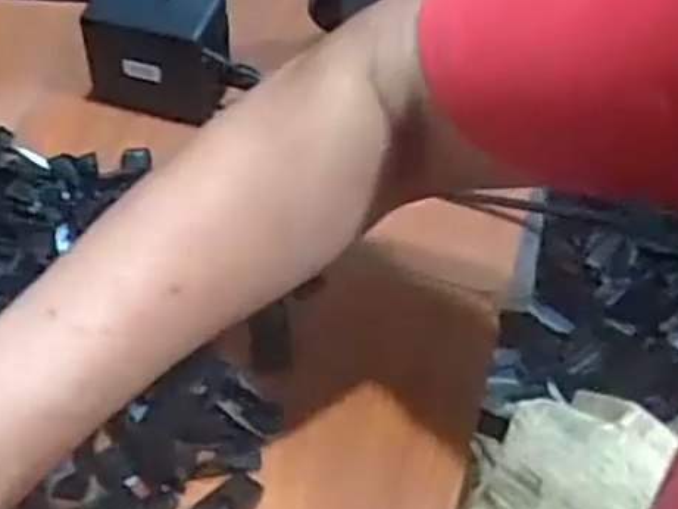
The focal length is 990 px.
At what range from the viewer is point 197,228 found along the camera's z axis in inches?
14.34

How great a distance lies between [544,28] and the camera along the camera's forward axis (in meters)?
0.337

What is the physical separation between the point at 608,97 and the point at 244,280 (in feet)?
0.459

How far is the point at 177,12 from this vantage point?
546 mm

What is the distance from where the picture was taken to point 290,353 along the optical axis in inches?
20.08

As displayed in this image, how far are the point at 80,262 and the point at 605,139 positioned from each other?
0.186 metres

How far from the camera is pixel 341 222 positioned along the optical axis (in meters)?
0.384

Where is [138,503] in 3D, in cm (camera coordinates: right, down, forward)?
(-8.8, 10.9, 44.0)

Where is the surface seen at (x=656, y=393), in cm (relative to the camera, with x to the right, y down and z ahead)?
(27.8, 12.2, 99.7)

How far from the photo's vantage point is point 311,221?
0.377 metres

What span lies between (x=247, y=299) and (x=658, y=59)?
162 millimetres

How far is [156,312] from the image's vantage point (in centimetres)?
36.3

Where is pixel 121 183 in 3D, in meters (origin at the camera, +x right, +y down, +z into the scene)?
(-0.120, -0.039, 0.541)

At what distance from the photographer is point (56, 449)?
35.5 centimetres

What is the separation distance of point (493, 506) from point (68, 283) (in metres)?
0.476

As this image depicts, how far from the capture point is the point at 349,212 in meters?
0.384
